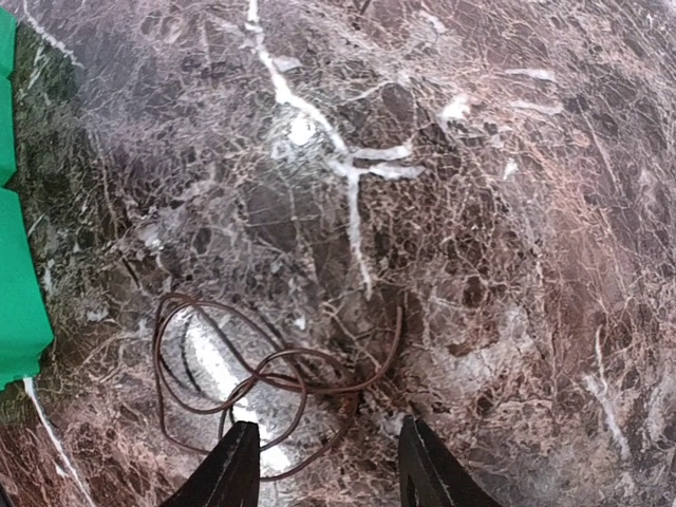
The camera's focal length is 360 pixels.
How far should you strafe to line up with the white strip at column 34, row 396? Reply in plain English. Close to 7 inches left.
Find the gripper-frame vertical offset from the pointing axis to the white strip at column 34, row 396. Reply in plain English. Move 2 inches down.
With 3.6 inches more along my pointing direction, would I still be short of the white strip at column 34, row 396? No.
